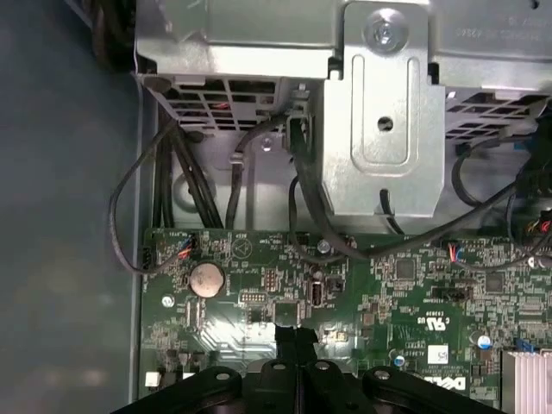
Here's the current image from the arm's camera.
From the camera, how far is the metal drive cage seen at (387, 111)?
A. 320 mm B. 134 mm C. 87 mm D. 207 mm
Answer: B
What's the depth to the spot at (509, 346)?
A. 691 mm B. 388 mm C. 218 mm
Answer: C
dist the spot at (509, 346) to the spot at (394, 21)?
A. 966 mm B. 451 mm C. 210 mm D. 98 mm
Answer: C
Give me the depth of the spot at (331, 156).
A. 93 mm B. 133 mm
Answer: B
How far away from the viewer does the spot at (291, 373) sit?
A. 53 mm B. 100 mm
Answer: B
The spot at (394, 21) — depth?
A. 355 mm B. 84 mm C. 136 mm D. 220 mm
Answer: C
